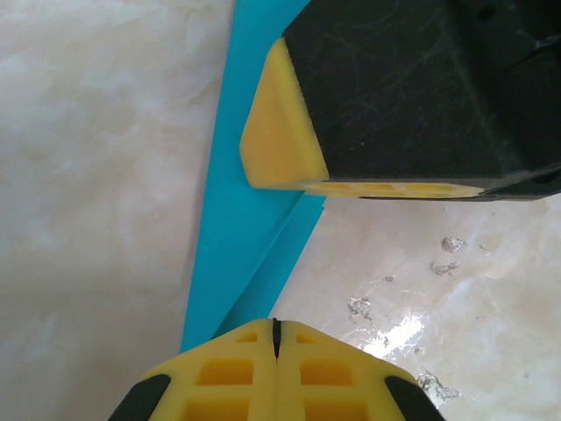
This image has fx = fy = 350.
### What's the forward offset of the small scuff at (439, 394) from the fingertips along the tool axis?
17 mm along the approach axis.

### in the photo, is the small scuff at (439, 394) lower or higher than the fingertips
In the photo, the small scuff at (439, 394) appears lower than the fingertips.

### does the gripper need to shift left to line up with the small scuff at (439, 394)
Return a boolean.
false

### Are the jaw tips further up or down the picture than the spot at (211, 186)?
In the picture, the jaw tips appear further down.

